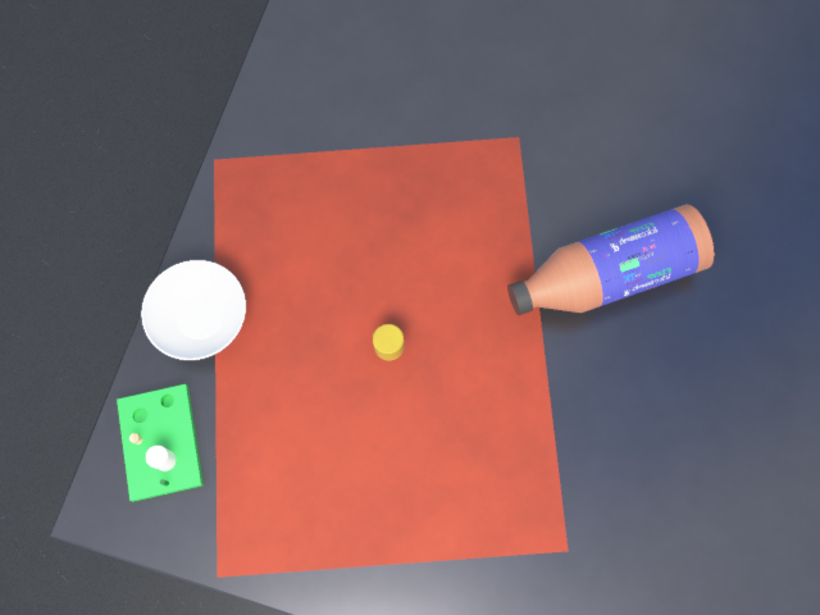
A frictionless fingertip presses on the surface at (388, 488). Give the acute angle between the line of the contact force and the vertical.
0°
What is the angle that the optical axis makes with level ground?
73°
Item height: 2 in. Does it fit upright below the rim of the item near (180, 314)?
no
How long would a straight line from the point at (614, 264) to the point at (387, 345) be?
8 in
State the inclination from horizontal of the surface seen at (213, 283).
39°
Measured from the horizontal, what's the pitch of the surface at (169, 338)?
41°
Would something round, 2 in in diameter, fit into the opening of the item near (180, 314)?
yes
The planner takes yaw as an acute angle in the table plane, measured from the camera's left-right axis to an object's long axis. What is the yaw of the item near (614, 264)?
20°
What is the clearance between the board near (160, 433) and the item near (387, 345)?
7 in
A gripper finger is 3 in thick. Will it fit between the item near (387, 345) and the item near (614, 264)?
yes
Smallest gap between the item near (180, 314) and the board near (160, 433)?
1 in
